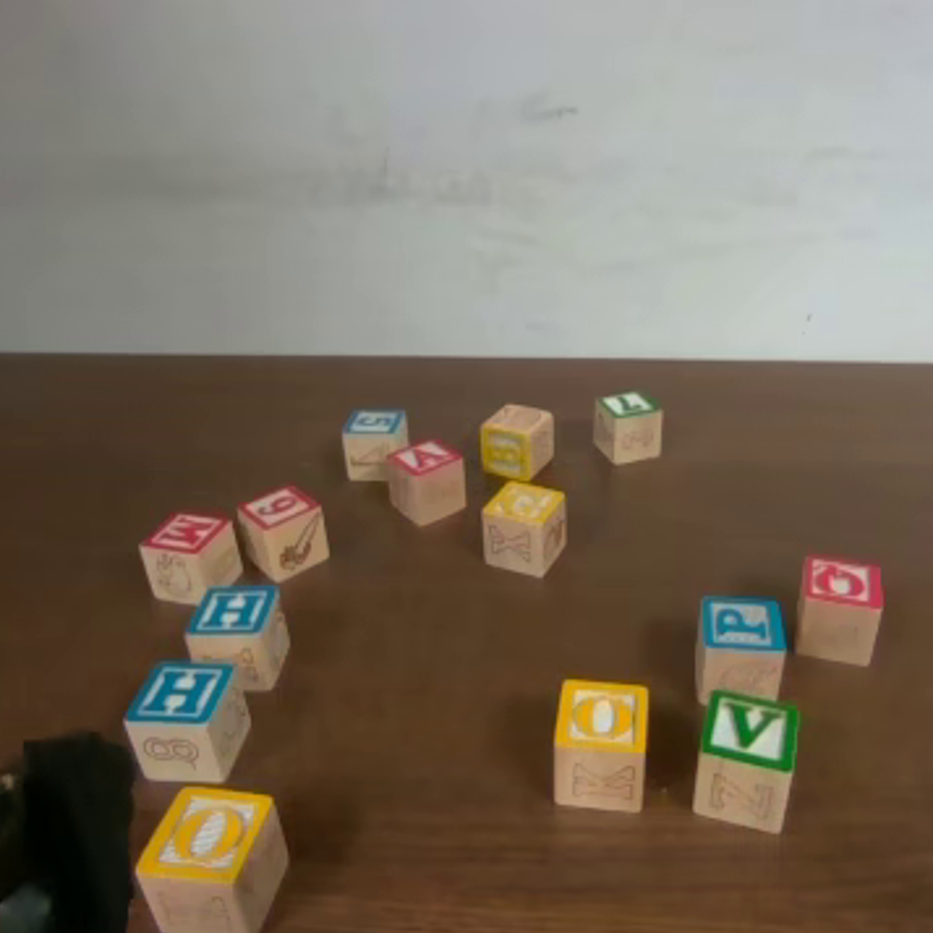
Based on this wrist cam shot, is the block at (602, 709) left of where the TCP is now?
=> no
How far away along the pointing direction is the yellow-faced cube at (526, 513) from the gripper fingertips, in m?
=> about 0.276 m
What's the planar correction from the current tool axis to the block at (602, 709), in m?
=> 0.019 m right; 0.129 m down
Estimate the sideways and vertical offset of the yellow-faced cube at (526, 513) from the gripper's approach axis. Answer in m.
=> 0.010 m left; 0.120 m down
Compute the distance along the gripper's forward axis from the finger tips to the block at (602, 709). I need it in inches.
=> about 6.1 in
